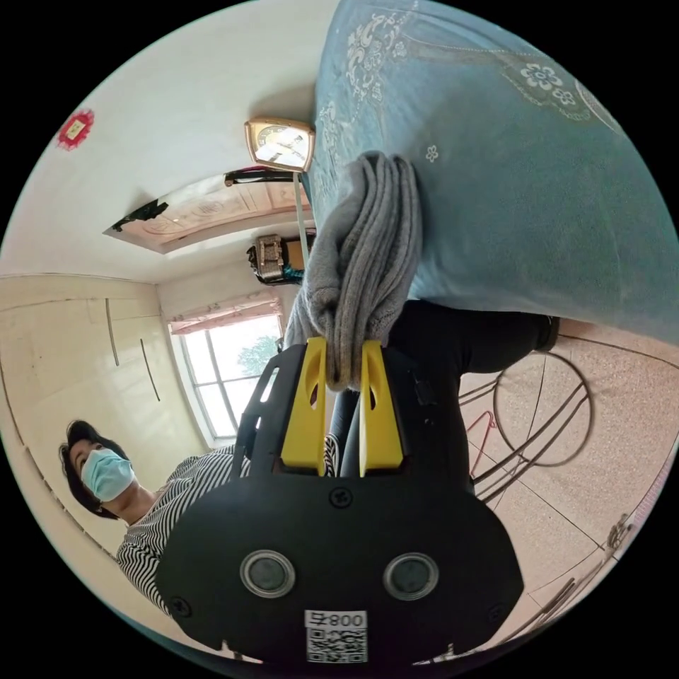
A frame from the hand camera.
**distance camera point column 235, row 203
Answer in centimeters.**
134.4 cm

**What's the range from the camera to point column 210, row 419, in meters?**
3.408 m

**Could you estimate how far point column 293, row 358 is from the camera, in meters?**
0.098 m

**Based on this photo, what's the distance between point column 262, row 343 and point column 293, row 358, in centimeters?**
337.1 cm

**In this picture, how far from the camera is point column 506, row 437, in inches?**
22.9 in

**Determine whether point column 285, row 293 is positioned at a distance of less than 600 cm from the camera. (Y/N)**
Y

